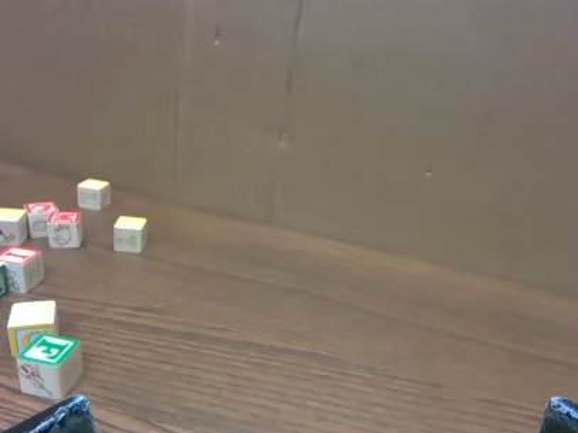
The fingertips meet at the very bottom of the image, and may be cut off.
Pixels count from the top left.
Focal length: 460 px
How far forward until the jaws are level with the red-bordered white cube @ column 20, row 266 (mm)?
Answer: About 288 mm, forward only.
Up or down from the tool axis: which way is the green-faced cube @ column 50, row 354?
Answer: To aim directly at the green-faced cube @ column 50, row 354, the end effector must shift, in its own frame, down.
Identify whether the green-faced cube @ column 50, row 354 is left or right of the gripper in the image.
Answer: Left!
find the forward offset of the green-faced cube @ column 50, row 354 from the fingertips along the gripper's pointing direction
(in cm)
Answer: Looks like 18.1 cm.
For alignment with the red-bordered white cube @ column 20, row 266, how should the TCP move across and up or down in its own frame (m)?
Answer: Go 0.260 m to the left and 0.106 m down.
